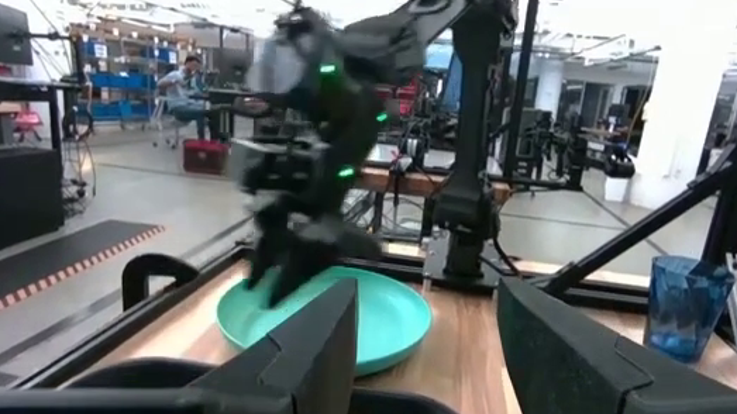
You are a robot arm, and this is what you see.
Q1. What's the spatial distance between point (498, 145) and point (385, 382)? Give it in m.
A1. 1.672 m

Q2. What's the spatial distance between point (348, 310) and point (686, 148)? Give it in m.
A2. 5.389 m

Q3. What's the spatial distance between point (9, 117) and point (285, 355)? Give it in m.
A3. 4.356 m

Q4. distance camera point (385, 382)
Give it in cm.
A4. 46.4 cm

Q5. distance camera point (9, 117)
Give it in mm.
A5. 3480 mm

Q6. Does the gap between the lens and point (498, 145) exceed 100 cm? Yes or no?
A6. yes

